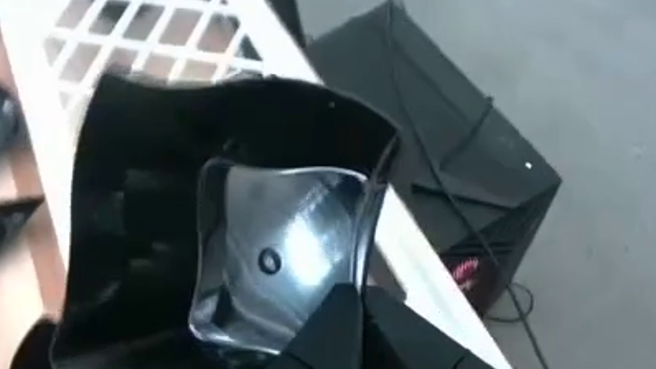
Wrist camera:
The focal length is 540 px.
**Question:** Work out whether the spot at pixel (373, 203) or the spot at pixel (28, 35) is the more distant one.
**Answer:** When the spot at pixel (373, 203) and the spot at pixel (28, 35) are compared by camera distance, the farther is the spot at pixel (28, 35).

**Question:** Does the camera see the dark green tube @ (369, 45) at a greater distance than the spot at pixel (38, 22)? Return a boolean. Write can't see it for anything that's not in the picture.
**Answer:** can't see it

**Question:** Give me the range from the camera to the wavy-edged square mini plate @ (213, 252). Write can't see it for anything that's not in the picture.
**Answer:** From the viewpoint of this photo, the wavy-edged square mini plate @ (213, 252) is 0.142 m away.

**Question:** The spot at pixel (477, 191) is how far from the camera?
**Answer:** The camera sees the spot at pixel (477, 191) at a depth of 0.777 m.

